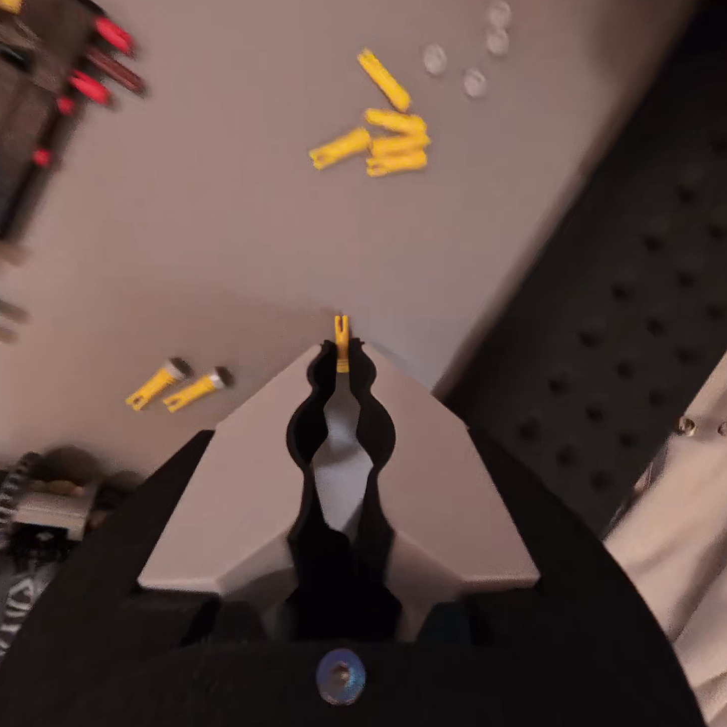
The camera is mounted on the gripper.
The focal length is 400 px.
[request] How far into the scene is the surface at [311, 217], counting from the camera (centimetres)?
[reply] About 14.6cm.
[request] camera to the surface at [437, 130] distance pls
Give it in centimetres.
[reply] About 15.5cm.
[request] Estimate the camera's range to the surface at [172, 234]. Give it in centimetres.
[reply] About 13.5cm.
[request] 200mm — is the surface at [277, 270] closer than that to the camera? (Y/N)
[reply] Y.
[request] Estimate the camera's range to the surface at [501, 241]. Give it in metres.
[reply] About 0.168m.
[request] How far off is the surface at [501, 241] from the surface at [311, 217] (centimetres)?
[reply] About 7.6cm.
